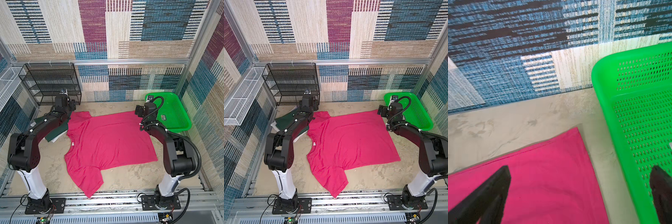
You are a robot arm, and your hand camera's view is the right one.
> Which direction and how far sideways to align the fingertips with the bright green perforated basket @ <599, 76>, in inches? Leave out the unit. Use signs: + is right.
1.5
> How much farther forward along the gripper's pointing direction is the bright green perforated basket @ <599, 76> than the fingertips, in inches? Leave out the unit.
7.8
